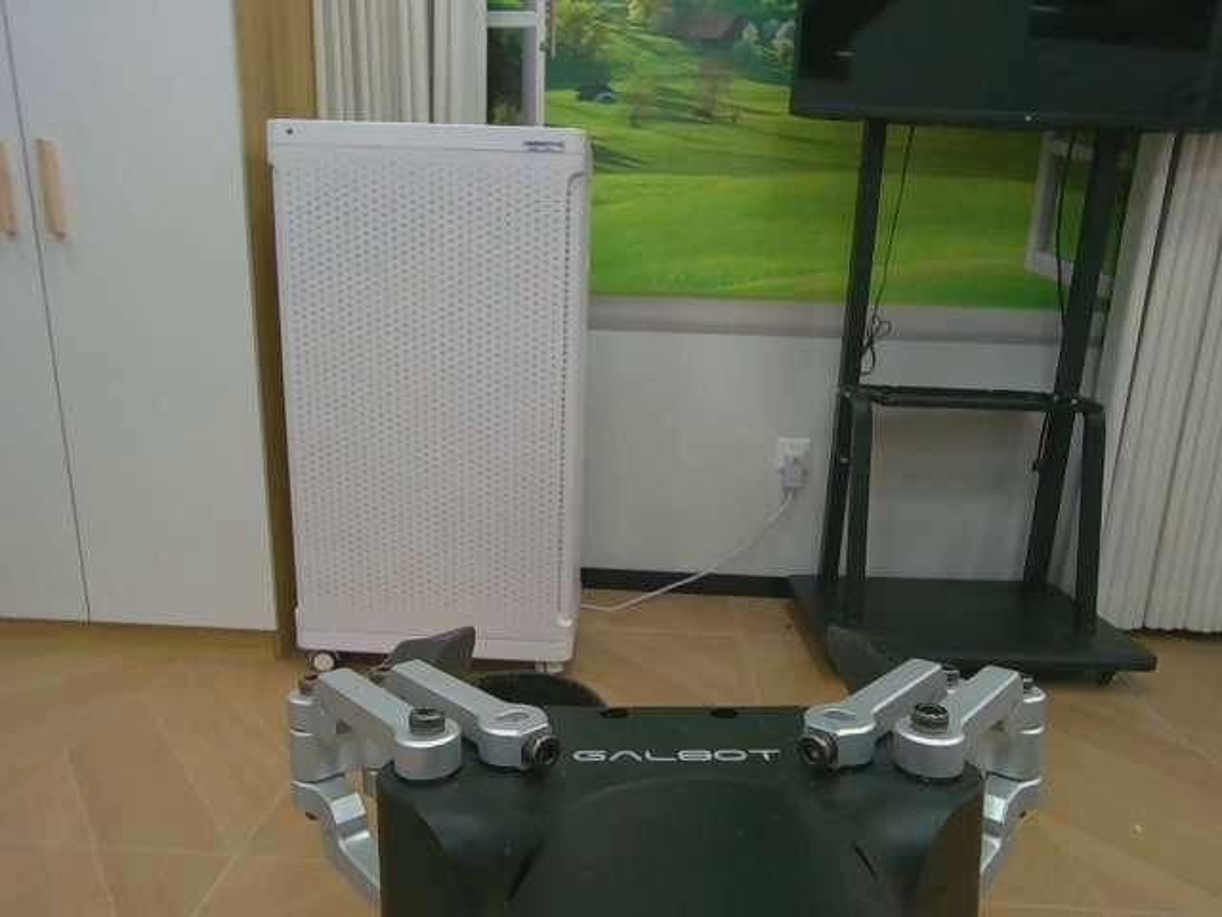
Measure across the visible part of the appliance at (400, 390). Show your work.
True size ≈ 56.3 cm
Edges: (286, 389), (584, 392)
Size in pixels = √((584 - 286)² + (392 - 389)²) = 298 px
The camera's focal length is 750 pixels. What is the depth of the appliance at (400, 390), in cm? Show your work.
Distance from the camera = focal length · true size / size in pixels = 750 · 56.3 / 298 = 141.7 cm
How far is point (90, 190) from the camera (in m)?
1.35
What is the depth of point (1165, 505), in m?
1.77
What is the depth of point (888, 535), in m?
1.97
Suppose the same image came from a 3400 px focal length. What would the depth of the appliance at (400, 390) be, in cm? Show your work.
Distance from the camera = focal length · true size / size in pixels = 3400 · 56.3 / 298 = 642.3 cm
